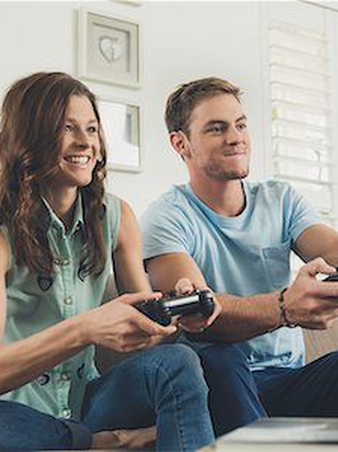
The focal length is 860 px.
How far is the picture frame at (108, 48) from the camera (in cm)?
300.4
